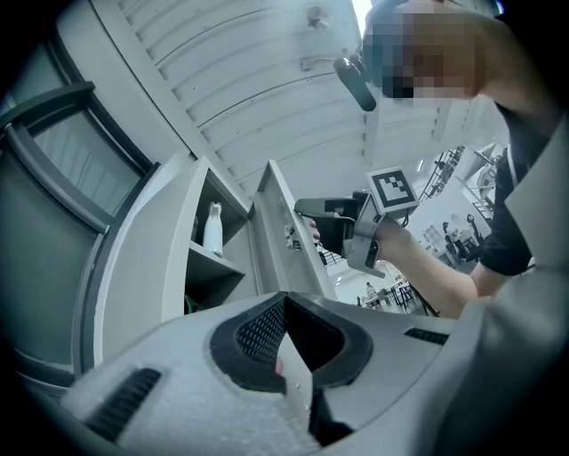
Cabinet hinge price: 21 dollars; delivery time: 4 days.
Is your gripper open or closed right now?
Your view shows the gripper open, with a gap between its dark jaws.
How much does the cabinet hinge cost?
The cabinet hinge costs 21 dollars.
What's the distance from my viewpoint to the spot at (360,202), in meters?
Roughly 0.182 meters
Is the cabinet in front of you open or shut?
It's open
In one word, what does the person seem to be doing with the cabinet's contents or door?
Organizing
